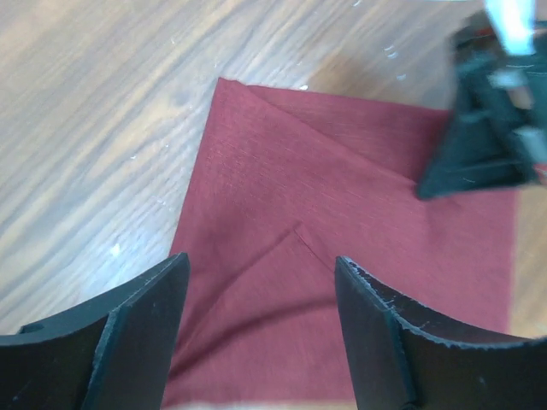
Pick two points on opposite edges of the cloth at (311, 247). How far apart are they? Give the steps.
True span ≈ 29.4 cm
Edges: (174, 241), (511, 258)
Span in pixels = √((511 − 174)² + (258 − 241)²) = 337 px
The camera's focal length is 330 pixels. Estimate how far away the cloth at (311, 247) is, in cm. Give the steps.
Distance from the camera = focal length × true span ÷ span in pixels = 330 × 29.4 ÷ 337 = 28.8 cm
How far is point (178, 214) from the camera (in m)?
0.25
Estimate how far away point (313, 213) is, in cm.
26.9
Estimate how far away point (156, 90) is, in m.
0.25
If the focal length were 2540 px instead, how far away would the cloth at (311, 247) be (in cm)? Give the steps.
Distance from the camera = focal length × true span ÷ span in pixels = 2540 × 29.4 ÷ 337 = 221.6 cm
